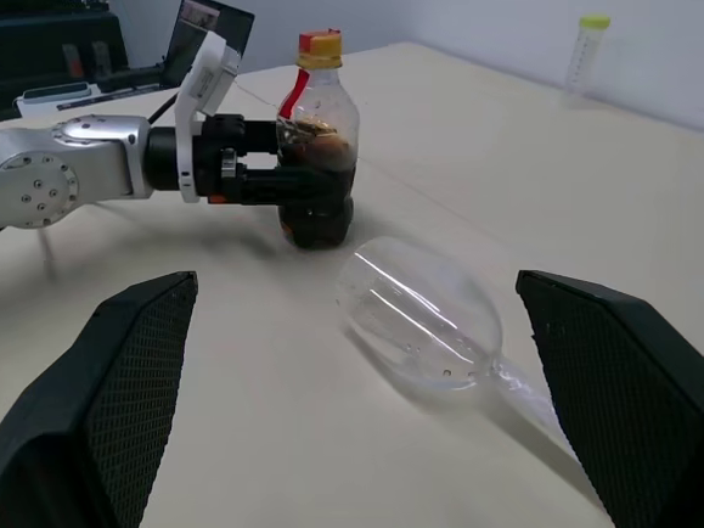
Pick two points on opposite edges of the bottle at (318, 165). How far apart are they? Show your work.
Actual size: about 16.3 cm
Edges: (318, 32), (318, 246)
Size in the image = 246 - 32 = 214 px
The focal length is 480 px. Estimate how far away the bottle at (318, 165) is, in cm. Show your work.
Distance = focal length * actual size / size in the image = 480 * 16.3 / 214 = 36.6 cm
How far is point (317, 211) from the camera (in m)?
0.365
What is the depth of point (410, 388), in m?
0.281
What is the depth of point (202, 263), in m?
0.373
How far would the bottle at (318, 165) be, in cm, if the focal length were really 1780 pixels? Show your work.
Distance = focal length * actual size / size in the image = 1780 * 16.3 / 214 = 135.6 cm
